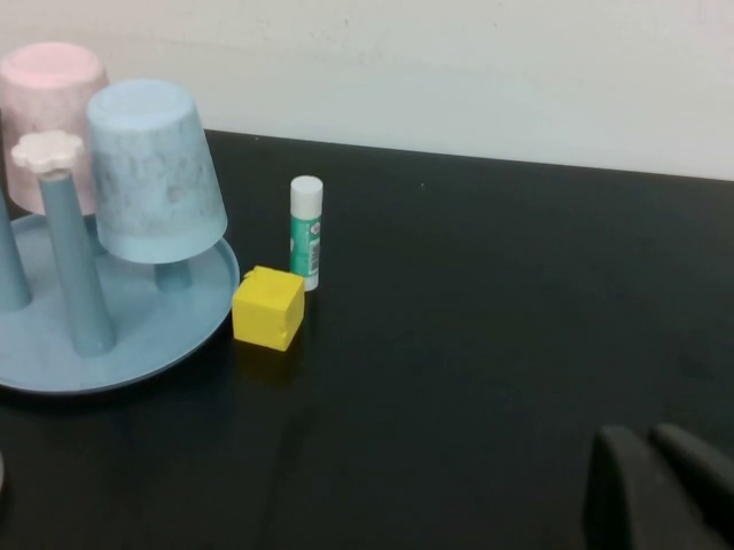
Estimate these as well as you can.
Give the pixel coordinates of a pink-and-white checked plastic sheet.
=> This photo doesn't show any pink-and-white checked plastic sheet.
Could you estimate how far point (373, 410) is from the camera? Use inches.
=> 13.3 in
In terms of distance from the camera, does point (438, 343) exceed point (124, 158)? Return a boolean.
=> True
